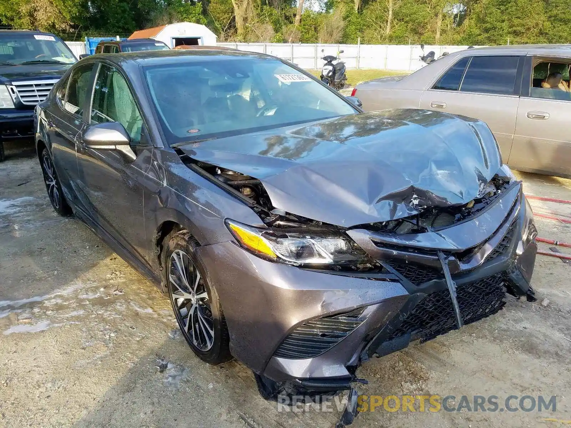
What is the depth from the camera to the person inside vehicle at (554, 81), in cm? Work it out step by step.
Edges: (541, 82), (570, 87)
True size across the line of sight ≈ 34.6 cm
Size in the image = √((570 − 541)² + (87 − 82)²) = 29 px
Focal length ≈ 460 px
Depth = focal length × true size / size in the image = 460 × 34.6 / 29 = 548.8 cm
